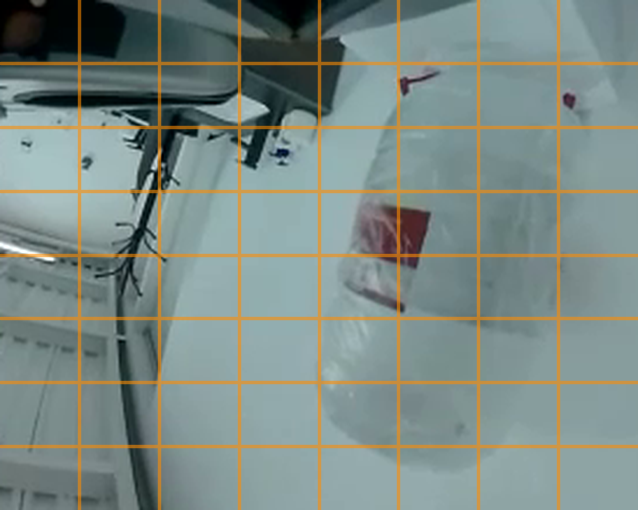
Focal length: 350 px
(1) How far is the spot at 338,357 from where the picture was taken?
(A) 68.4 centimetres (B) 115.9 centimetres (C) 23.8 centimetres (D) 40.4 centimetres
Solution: D
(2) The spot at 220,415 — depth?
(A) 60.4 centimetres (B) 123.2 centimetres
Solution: B
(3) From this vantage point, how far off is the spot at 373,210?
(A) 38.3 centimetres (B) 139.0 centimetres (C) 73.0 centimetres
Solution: A
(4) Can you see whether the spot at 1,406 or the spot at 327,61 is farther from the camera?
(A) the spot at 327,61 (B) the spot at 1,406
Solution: B
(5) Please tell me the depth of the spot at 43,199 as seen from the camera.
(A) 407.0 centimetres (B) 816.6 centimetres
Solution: A
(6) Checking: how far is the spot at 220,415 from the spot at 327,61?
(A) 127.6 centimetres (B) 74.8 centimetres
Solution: A
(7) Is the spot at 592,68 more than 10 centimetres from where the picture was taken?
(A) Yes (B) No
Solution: A
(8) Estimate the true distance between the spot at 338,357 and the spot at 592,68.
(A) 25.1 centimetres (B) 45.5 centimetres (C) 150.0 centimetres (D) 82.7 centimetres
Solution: B
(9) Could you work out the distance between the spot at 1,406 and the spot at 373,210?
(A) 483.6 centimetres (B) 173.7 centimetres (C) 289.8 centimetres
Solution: C
